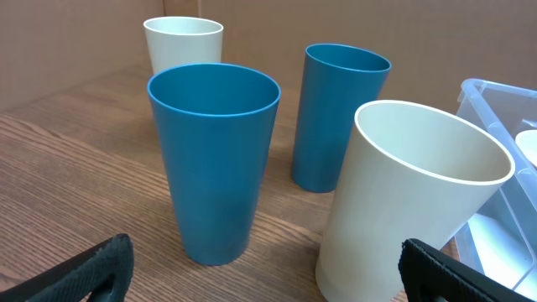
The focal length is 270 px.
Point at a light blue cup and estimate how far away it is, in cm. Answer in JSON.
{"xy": [215, 99], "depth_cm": 23.6}
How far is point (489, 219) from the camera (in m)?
0.35
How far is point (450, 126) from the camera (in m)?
0.19
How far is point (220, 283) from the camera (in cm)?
24.4
